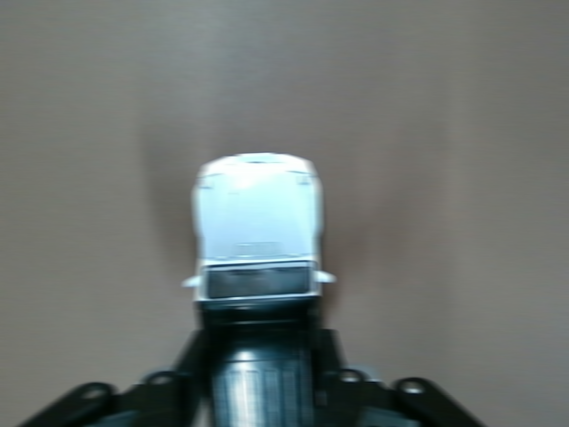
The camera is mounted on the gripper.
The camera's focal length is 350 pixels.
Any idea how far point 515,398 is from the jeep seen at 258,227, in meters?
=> The distance separating point 515,398 and the jeep seen at 258,227 is roughly 0.175 metres.
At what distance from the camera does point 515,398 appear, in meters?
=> The distance between the lens and point 515,398 is 0.188 metres.
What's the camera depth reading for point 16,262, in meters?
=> The camera is separated from point 16,262 by 0.167 metres.
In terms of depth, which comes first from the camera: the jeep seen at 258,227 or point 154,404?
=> Checking the jeep seen at 258,227 against point 154,404, the one with less depth is point 154,404.
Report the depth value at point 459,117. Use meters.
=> In this image, the depth of point 459,117 is roughly 0.163 metres.
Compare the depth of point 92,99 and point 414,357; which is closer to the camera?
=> In this photo, of point 92,99 and point 414,357, the one closer to the camera is point 92,99.
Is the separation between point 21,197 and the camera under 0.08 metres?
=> nope
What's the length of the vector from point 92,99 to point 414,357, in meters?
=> The Euclidean distance from point 92,99 to point 414,357 measures 0.204 metres.
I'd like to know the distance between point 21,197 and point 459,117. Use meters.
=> Measured in 3D, the distance from point 21,197 to point 459,117 is 0.211 metres.
